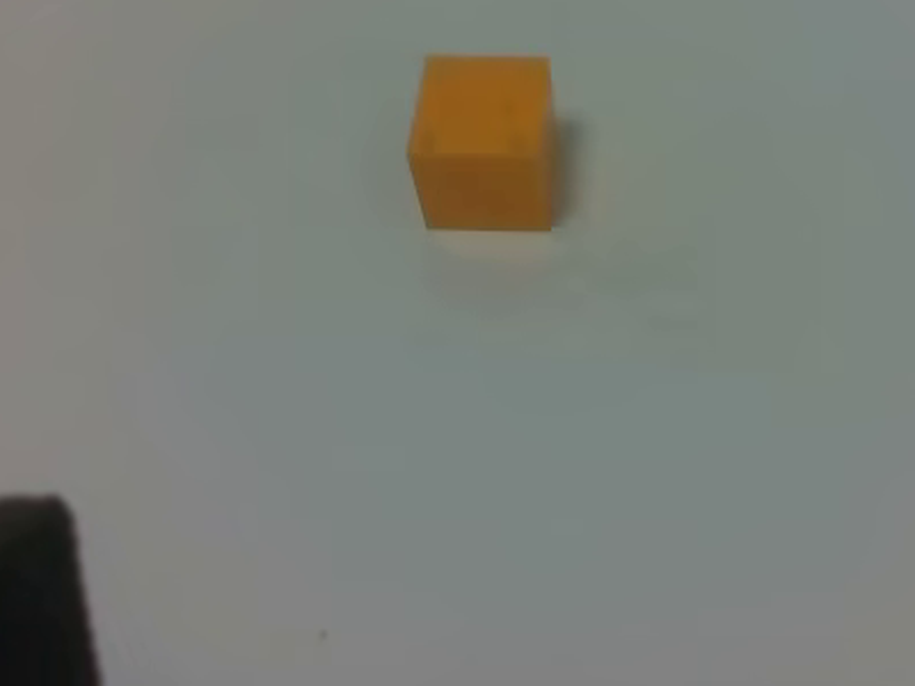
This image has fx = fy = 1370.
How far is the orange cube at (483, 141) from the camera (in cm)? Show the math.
True span ≈ 5.5 cm
Endpoints: (483, 56), (483, 229)
Span in the image = 229 - 56 = 173 px
Distance = focal length · true span / span in the image = 1370 · 5.5 / 173 = 43.6 cm
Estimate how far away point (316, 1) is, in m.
0.51
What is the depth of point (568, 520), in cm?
37.6
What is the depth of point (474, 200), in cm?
42.6
